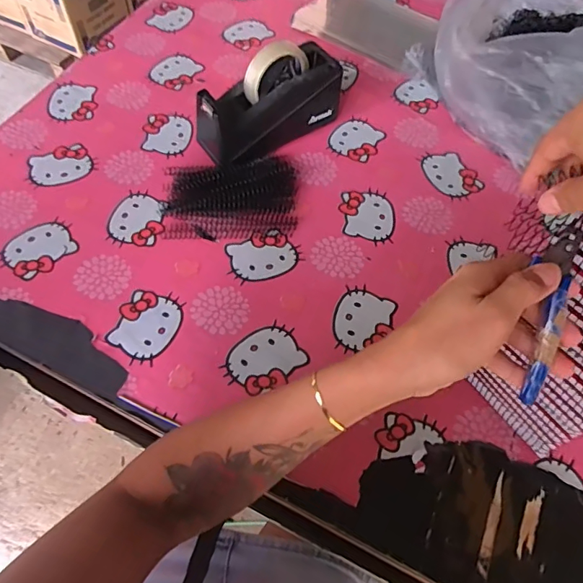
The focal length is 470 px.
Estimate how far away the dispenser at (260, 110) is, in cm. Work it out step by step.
Endpoints: (196, 139), (340, 64)
Actual span: about 22.1 cm
Apparent span = sqrt((340 - 196)^2 + (139 - 64)^2) = 162 px
Depth = focal length * actual span / apparent span = 470 * 22.1 / 162 = 64.1 cm
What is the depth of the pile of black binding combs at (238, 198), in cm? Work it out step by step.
Endpoints: (162, 208), (296, 193)
Actual span: about 17.7 cm
Apparent span = sqrt((296 - 162)^2 + (208 - 193)^2) = 135 px
Depth = focal length * actual span / apparent span = 470 * 17.7 / 135 = 61.6 cm
